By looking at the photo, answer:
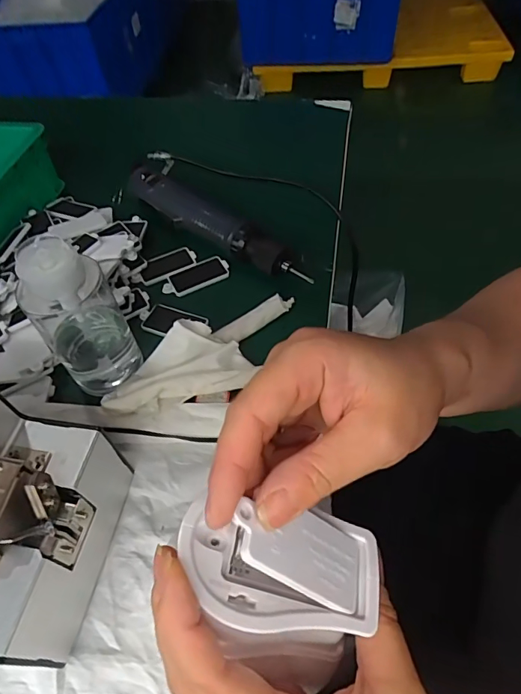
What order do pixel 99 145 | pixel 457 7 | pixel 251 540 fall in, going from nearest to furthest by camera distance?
pixel 251 540 → pixel 99 145 → pixel 457 7

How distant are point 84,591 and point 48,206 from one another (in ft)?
1.417

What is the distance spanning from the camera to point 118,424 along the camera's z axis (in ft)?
1.180

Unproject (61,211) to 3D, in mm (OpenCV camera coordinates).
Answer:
(-237, -162, 539)

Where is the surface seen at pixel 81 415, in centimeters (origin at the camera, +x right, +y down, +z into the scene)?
(-14.5, 5.6, 36.7)

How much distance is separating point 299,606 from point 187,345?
0.238 m

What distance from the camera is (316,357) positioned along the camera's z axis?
187 mm

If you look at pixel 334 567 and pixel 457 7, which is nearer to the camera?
pixel 334 567

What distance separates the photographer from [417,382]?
0.200 meters

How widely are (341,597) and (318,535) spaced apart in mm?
25

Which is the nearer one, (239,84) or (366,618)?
(366,618)

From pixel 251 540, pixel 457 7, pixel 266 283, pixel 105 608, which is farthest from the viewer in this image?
pixel 457 7

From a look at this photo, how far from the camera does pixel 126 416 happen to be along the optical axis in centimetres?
36.2

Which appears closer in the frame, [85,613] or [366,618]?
[366,618]

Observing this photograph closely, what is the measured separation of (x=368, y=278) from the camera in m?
0.943

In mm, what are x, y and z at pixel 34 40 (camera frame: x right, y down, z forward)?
(-778, -1056, 1555)

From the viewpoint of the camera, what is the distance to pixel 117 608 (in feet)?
0.976

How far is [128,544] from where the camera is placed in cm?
32.0

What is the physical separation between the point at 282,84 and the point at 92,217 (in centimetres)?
183.1

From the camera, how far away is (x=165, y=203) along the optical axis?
0.503 m

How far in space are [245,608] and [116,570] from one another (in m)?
0.168

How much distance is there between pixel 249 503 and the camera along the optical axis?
18.2 centimetres

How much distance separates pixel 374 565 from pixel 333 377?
91 mm
